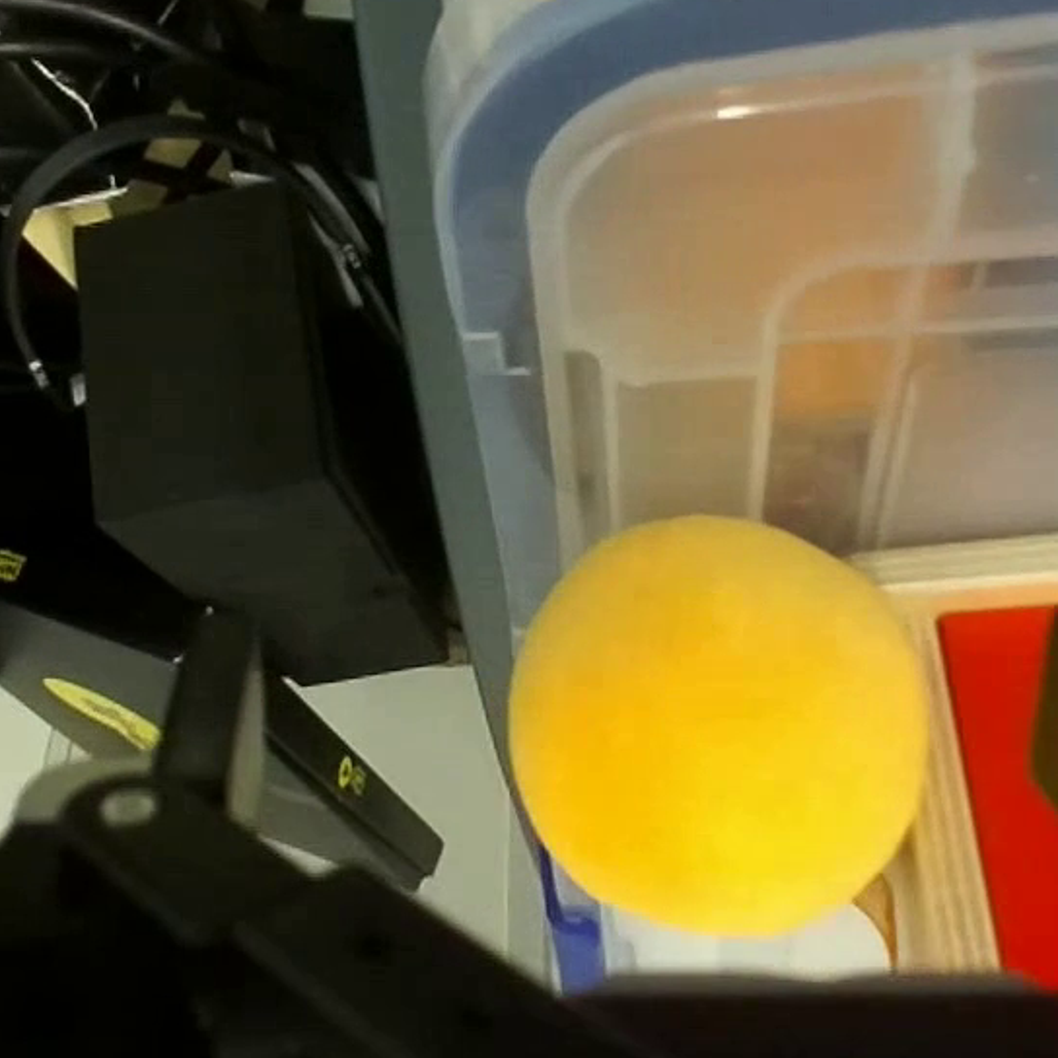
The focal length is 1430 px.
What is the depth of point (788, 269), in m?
0.20
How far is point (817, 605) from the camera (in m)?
0.21
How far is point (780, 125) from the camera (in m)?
0.18
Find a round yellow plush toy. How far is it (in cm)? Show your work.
Location: (718, 724)
Edges: (507, 739), (929, 747)
Size in the image = sqrt((929 - 507)^2 + (747 - 739)^2) = 422 px
Physical size: about 6.3 cm
Distance = focal length * physical size / size in the image = 1430 * 6.3 / 422 = 21.3 cm
